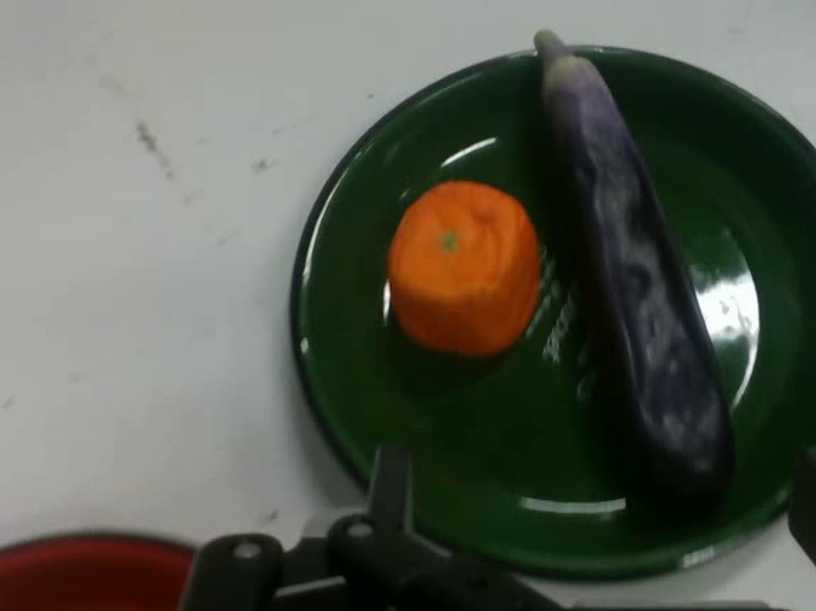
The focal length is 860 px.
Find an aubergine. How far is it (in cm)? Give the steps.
Pixel: (639, 294)
Edge pixels: (588, 279), (678, 251)
Size in the image = sqrt((678 - 588)**2 + (279 - 251)**2) = 94 px
Real size ~ 3.6 cm
Depth = focal length * real size / size in the image = 860 * 3.6 / 94 = 32.9 cm
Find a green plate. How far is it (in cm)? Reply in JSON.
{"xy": [508, 434], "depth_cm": 35.0}
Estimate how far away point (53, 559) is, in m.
0.318
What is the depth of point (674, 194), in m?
0.387
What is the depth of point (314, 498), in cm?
35.1
